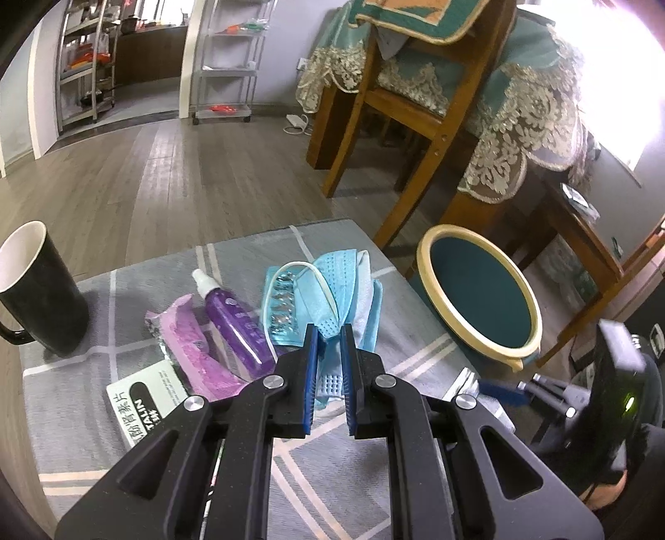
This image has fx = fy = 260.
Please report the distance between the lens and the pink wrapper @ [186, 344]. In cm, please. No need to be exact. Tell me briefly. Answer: 18 centimetres.
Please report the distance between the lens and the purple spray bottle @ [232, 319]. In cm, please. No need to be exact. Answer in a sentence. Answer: I'd estimate 21 centimetres.
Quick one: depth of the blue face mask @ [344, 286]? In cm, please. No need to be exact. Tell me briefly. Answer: Estimated at 13 centimetres.
